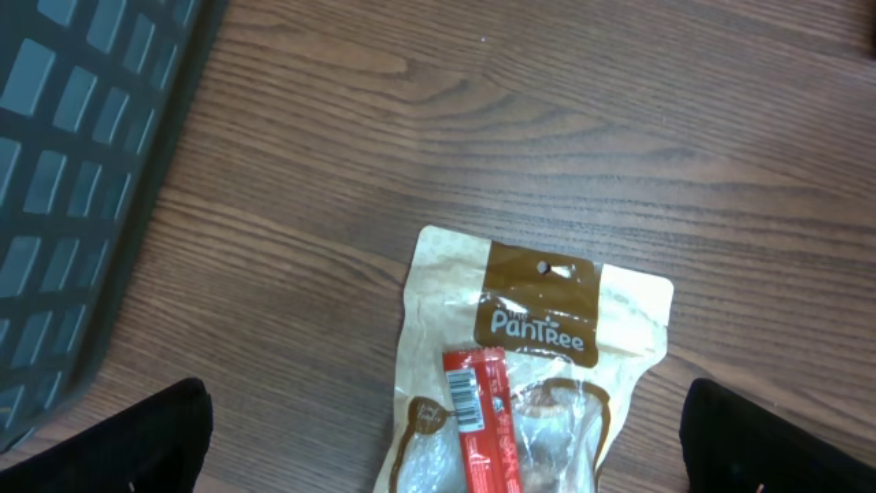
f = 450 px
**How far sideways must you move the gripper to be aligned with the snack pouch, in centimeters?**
right: 7.7 centimetres

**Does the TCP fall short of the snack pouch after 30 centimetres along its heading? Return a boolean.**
false

